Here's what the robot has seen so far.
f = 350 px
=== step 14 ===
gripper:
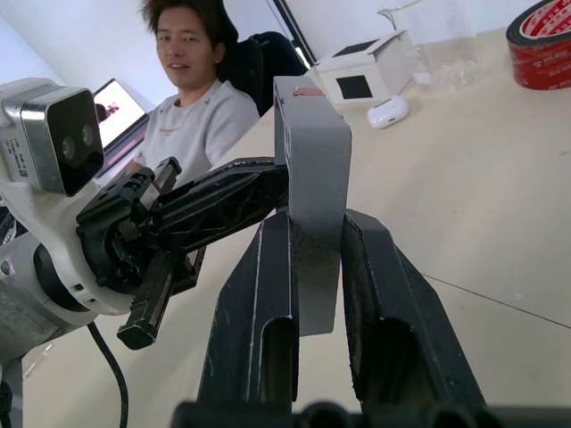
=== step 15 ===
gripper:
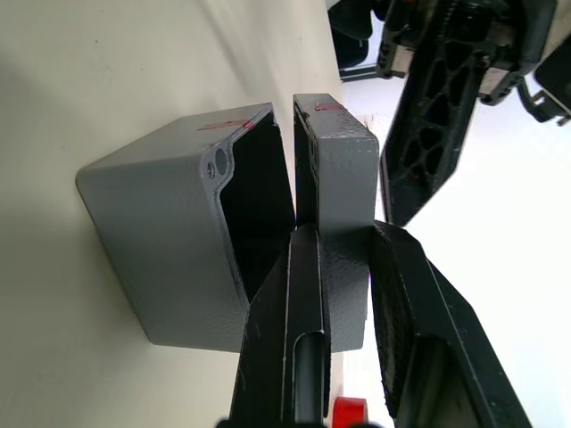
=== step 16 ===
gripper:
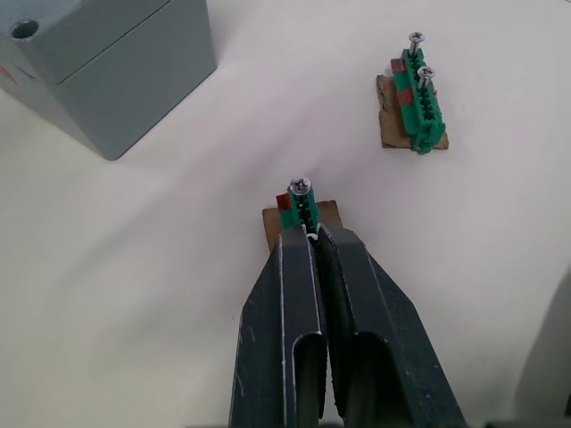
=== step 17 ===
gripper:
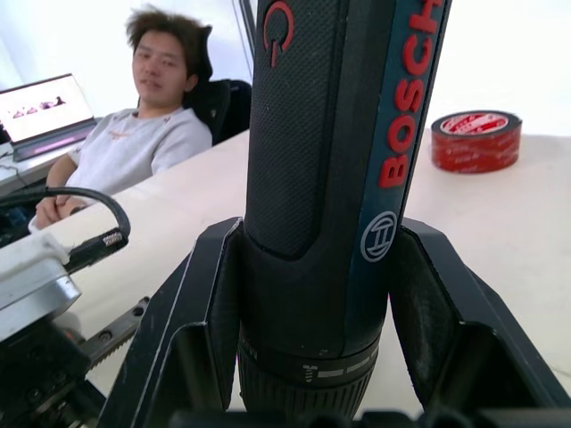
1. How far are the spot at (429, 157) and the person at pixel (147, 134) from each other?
754mm
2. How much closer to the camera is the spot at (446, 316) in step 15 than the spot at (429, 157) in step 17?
444mm
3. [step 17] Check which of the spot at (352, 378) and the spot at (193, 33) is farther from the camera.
The spot at (193, 33)
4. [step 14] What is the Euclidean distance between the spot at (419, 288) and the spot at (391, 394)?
21mm
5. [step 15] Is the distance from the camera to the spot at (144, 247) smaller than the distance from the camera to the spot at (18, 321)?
No
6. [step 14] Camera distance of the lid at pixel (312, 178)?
85mm
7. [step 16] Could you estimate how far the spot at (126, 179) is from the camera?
136mm
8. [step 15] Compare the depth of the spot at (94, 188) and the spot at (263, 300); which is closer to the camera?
The spot at (263, 300)
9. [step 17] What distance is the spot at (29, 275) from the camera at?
112mm
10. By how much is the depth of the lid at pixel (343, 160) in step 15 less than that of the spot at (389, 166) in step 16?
53mm
